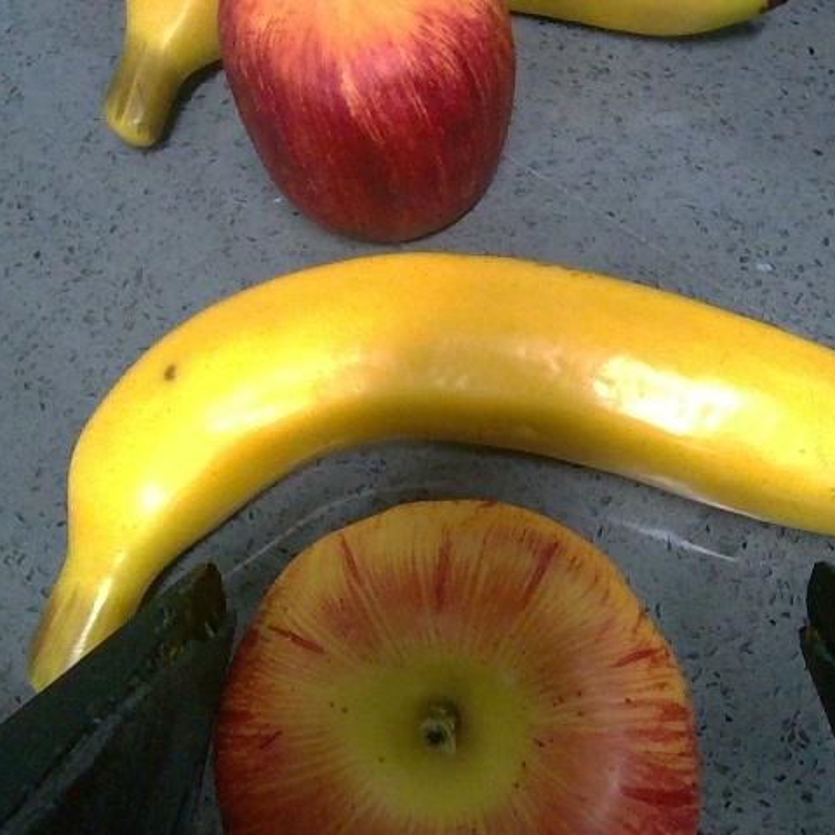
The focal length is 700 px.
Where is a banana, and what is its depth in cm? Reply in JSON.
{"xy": [663, 390], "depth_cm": 13.2}
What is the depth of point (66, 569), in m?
0.14
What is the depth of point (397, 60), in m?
0.14
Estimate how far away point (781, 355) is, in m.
0.13
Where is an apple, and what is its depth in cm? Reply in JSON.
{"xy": [451, 668], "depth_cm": 8.8}
